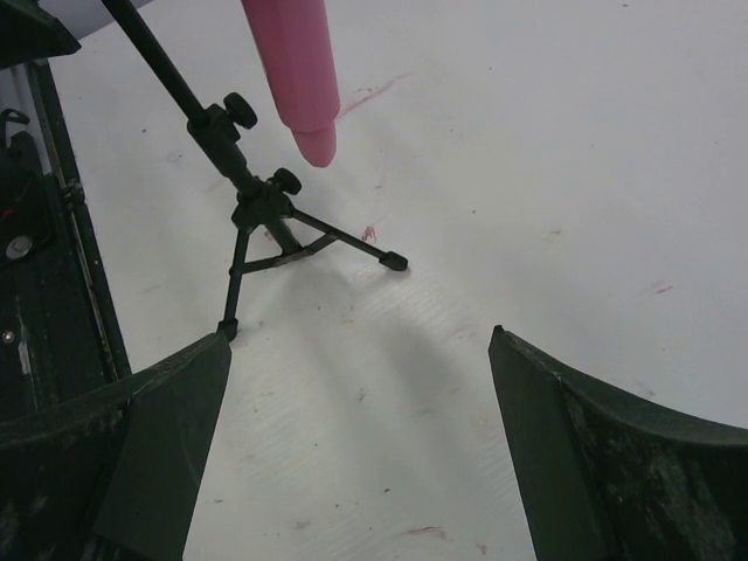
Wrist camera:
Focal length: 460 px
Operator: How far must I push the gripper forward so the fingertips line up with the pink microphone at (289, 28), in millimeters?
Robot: Estimated 112 mm.
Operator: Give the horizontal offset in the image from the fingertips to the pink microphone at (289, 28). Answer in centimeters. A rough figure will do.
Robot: 3 cm to the left.
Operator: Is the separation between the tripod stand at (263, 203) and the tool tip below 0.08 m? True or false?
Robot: False
